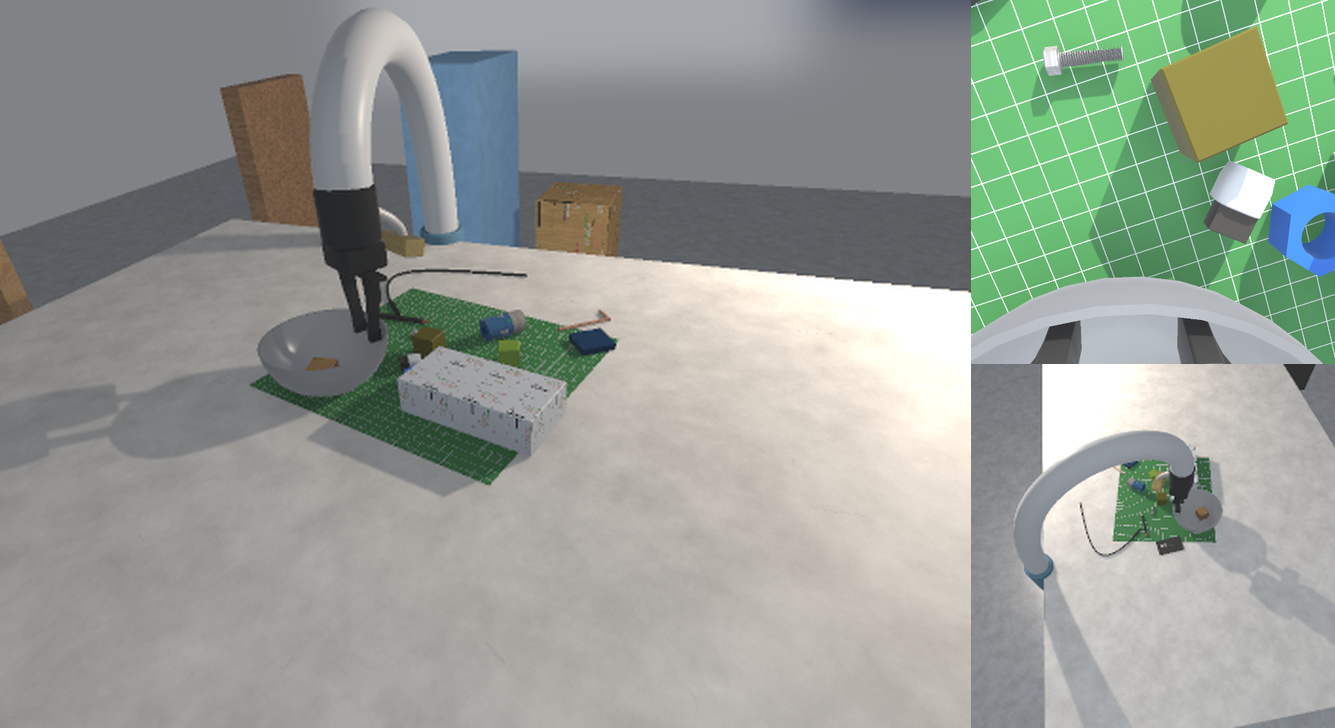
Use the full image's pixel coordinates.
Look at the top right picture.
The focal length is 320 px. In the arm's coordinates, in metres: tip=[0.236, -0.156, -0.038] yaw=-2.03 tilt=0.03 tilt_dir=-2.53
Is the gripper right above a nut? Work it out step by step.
Nut: pixel (1332, 236)
Going straight down, the gripper lands at: (1127, 289)
Gap right in the image: about 0.093 m
Gap up in the image: about 0.016 m
Image right, in the arm's axes = (cos(yaw), sin(yaw)) = (cos(-2.03), sin(-2.03)) = (-0.443, -0.896)
Image up, in the arm's axes = (-sin(yaw), cos(yaw)) = (0.896, -0.443)
Move = gap right * image right + gap up * image up = 0.093 * (-0.443, -0.896) + 0.016 * (0.896, -0.443) = (-0.027, -0.090) m
New position = tip + move = (0.236, -0.156) + (-0.027, -0.090) = (0.209, -0.246) m
Distance to move = sqrt((-0.027)^2 + (-0.090)^2) = 0.094 m
Lined up (within 0.02 m)? 0.094 >= 0.02, so no
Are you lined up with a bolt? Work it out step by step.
Bolt: pixel (1076, 58)
Going straight down, the gripper lands at: (1127, 289)
Gap right in the image: about -0.019 m
Gap up in the image: about 0.090 m
Image right, in the arm's axes = (cos(yaw), sin(yaw)) = (cos(-2.03), sin(-2.03)) = (-0.443, -0.896)
Image up, in the arm's axes = (-sin(yaw), cos(yaw)) = (0.896, -0.443)
Move = gap right * image right + gap up * image up = -0.019 * (-0.443, -0.896) + 0.090 * (0.896, -0.443) = (0.089, -0.023) m
New position = tip + move = (0.236, -0.156) + (0.089, -0.023) = (0.325, -0.179) m
Distance to move = sqrt(0.089^2 + (-0.023)^2) = 0.092 m
Lined up (within 0.02 m)? 0.092 >= 0.02, so no
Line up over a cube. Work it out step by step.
Cube: pixel (1220, 96)
Going straight down, the gripper lands at: (1127, 289)
Gap right in the image: about 0.030 m
Gap up in the image: about 0.074 m
Image right, in the arm's axes = (cos(yaw), sin(yaw)) = (cos(-2.03), sin(-2.03)) = (-0.443, -0.896)
Image up, in the arm's axes = (-sin(yaw), cos(yaw)) = (0.896, -0.443)
Move = gap right * image right + gap up * image up = 0.030 * (-0.443, -0.896) + 0.074 * (0.896, -0.443) = (0.053, -0.060) m
New position = tip + move = (0.236, -0.156) + (0.053, -0.060) = (0.289, -0.216) m
Distance to move = sqrt(0.053^2 + (-0.060)^2) = 0.080 m
Already lined up (within 0.02 m)? 0.080 >= 0.02, so no
